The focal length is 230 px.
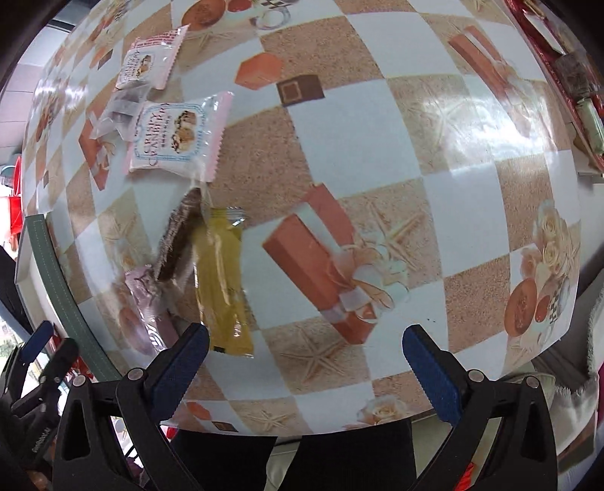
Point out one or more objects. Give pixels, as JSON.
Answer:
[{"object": "yellow bar", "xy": [223, 280]}, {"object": "red tray", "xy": [566, 76]}, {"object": "pink packet", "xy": [144, 314]}, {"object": "brown bar", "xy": [177, 242]}]

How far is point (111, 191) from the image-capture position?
204mm

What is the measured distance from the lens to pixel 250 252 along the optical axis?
8.08 inches

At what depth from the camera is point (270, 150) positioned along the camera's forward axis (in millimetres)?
181
